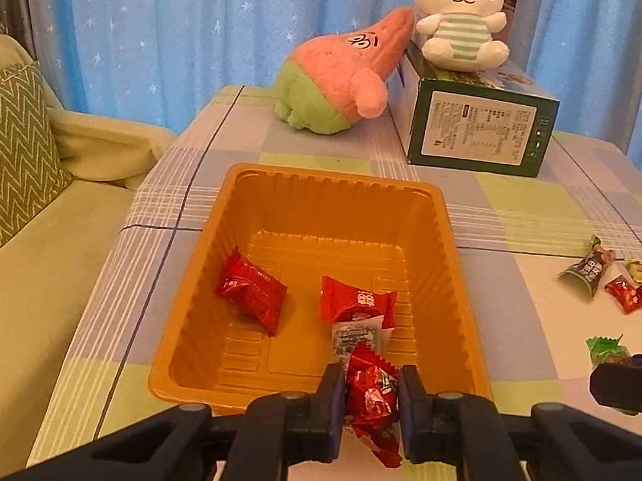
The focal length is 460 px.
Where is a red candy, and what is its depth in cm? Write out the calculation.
Position in the image: (244, 283)
Opposite edges: (222, 268), (280, 311)
Size in the image = sqrt((280 - 222)^2 + (311 - 268)^2) = 72 px
Real size ≈ 5.9 cm
Distance from the camera = focal length * real size / size in the image = 460 * 5.9 / 72 = 37.7 cm
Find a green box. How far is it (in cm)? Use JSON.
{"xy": [493, 119], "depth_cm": 59.2}
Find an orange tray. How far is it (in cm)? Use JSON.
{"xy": [370, 233], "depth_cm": 47.7}
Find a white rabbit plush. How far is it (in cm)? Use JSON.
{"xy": [459, 0], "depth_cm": 52.9}
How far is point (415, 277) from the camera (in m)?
0.432
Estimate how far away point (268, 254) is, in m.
0.447
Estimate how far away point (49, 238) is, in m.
0.875
